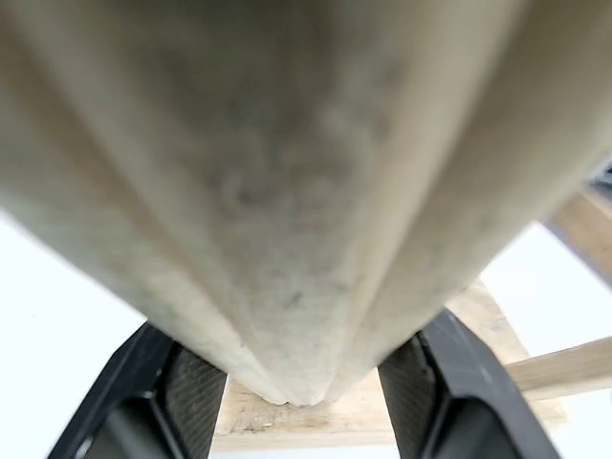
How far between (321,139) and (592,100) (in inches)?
1.14

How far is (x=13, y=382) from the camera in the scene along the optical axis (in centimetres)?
15.0

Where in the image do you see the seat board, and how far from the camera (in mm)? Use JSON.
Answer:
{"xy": [306, 426], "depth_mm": 119}

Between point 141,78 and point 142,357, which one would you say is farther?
point 142,357

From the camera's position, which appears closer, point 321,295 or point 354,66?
point 354,66

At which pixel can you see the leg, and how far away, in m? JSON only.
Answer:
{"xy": [286, 192], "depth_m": 0.036}

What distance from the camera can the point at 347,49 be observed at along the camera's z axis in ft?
0.09

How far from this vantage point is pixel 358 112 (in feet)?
0.10

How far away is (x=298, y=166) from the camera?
0.111ft

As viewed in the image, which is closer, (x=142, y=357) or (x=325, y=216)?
(x=325, y=216)

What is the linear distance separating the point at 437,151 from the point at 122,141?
3.6 cm

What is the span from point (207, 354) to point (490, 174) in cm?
6.4

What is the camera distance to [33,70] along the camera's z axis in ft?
0.10

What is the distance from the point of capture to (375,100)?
0.03m

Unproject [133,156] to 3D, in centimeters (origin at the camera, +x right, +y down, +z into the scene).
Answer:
(-2.0, -1.1, 3.4)

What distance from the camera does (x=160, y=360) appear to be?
60mm

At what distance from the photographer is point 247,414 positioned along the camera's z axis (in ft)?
0.39

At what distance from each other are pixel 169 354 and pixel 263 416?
7.3 centimetres

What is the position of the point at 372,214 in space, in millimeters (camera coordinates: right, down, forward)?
(9, -4, 39)
